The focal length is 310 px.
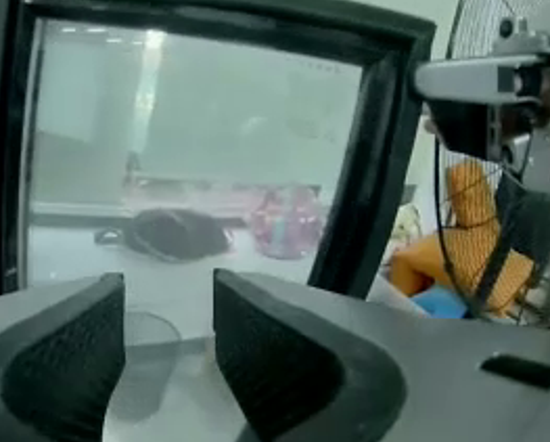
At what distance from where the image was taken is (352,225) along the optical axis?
0.304 m

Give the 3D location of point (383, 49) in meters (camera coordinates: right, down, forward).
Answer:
(0.093, -0.126, 0.234)

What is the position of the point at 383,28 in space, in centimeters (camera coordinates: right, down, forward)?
(8.9, -13.2, 21.2)

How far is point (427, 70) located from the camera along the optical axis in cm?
21.8

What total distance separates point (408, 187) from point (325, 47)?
194.2 cm

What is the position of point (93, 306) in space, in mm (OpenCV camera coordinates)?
(-48, 27, 81)

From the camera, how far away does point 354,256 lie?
0.304 m

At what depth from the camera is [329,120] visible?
283 mm

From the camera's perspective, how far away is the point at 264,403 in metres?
0.096

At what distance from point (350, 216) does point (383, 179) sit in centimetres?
5.1

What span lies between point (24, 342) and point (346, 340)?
0.068 m

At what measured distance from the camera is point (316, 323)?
82 millimetres

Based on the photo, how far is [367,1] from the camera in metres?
1.219

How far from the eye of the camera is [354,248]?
0.995 ft

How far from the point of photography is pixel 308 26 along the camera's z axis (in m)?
0.211
